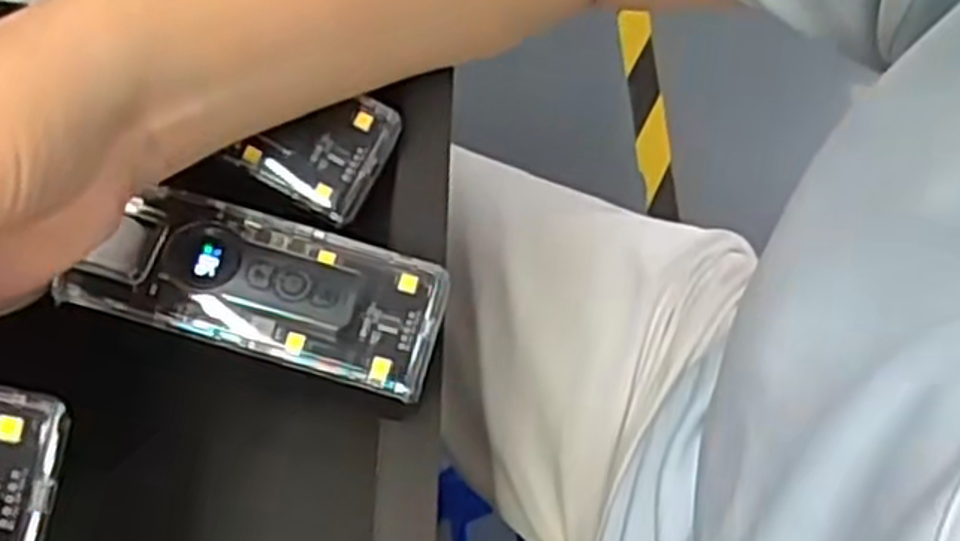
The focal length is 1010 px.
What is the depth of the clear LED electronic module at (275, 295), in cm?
29.6
